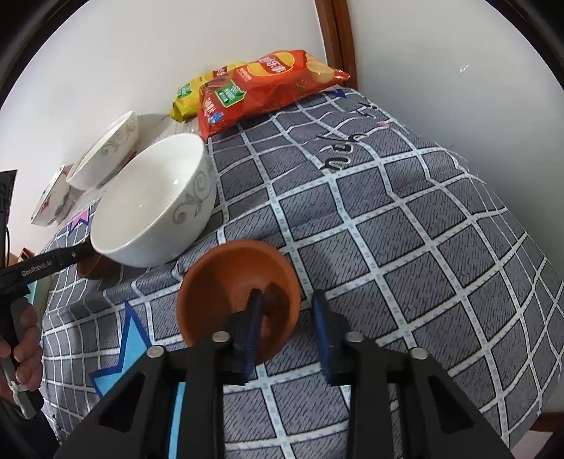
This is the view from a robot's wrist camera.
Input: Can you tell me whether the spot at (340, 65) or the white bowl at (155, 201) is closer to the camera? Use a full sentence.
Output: In the comparison between the spot at (340, 65) and the white bowl at (155, 201), the closer to the camera is the white bowl at (155, 201).
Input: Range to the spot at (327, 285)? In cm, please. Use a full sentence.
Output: From the lens, the spot at (327, 285) is about 12.7 centimeters away.
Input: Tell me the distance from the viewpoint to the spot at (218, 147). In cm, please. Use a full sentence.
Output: The picture puts the spot at (218, 147) at a depth of 23.0 centimeters.
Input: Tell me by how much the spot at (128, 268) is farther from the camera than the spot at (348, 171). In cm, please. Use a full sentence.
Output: Measured from the camera, the spot at (128, 268) sits behind the spot at (348, 171) by 2.5 centimeters.
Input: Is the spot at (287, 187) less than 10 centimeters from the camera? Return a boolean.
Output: false
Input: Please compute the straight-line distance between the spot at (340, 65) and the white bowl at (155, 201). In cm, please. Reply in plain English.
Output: Straight-line distance, the spot at (340, 65) to the white bowl at (155, 201): 48.9 centimeters.
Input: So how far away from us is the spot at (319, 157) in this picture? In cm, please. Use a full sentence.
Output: The camera is separated from the spot at (319, 157) by 16.5 centimeters.
